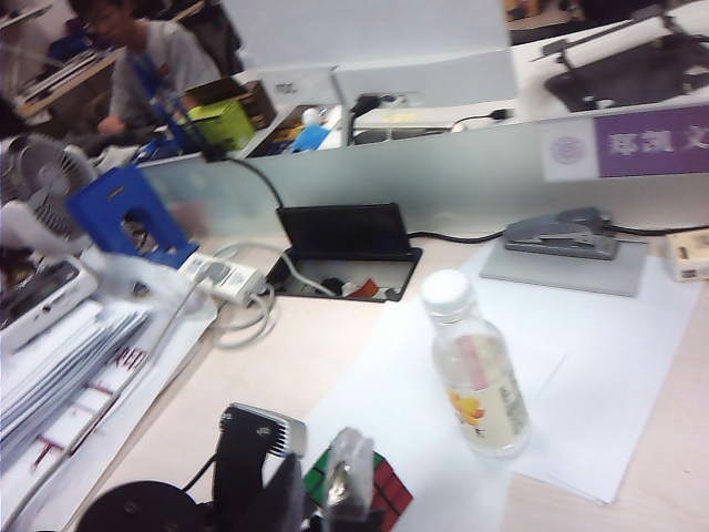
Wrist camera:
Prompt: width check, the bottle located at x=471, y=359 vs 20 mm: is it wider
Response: Yes.

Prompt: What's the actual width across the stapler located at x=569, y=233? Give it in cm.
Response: 5.3 cm.

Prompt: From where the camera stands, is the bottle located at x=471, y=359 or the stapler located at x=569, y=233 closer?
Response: The bottle.

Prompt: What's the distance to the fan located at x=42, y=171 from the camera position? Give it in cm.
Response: 98.1 cm.

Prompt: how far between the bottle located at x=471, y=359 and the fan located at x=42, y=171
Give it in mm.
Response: 948 mm.

